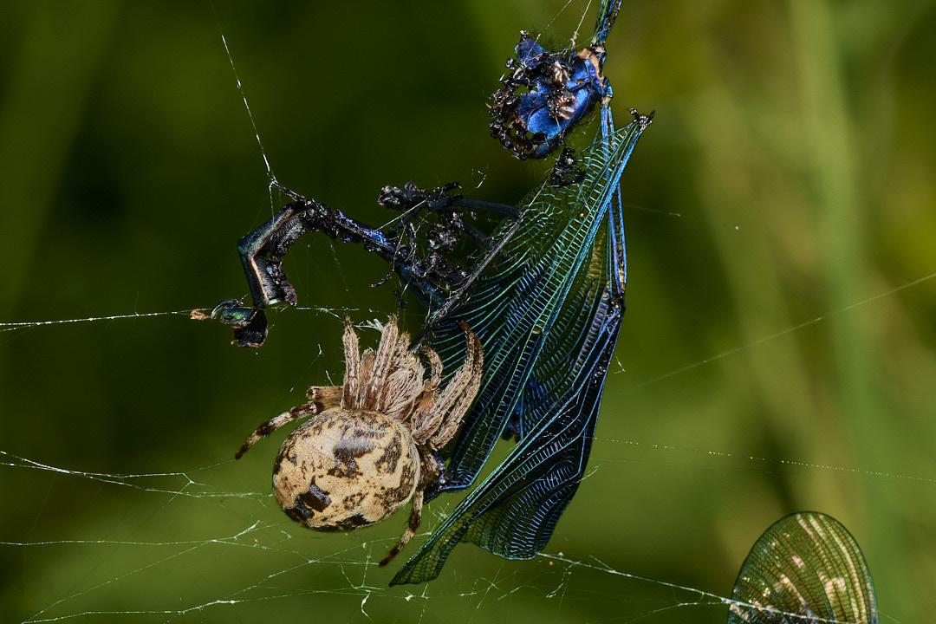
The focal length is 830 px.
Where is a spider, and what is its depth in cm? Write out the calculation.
Location: (371, 436)
Edges: (290, 516), (471, 333)
Apparent span = √((471 − 290)² + (516 − 333)²) = 257 px
True span ≈ 1.5 cm
Depth = focal length × true span / apparent span = 830 × 1.5 / 257 = 4.8 cm
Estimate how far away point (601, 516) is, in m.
0.067
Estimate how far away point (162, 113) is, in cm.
6.1
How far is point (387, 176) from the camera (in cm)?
6.0
